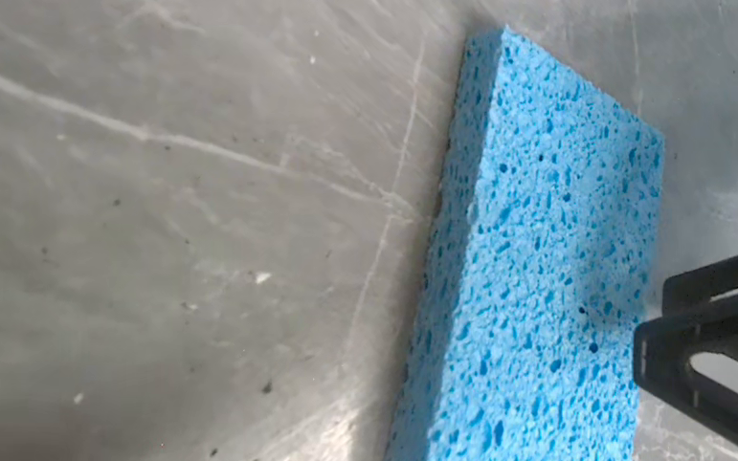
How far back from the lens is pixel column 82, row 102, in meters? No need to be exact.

approximately 0.13 m

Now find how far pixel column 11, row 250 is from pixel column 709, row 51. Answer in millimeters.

approximately 242 mm

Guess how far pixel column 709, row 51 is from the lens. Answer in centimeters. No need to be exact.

approximately 25 cm

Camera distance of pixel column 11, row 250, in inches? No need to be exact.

approximately 5 in

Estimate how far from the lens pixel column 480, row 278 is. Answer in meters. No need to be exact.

approximately 0.16 m

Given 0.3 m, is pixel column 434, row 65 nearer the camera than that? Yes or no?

yes

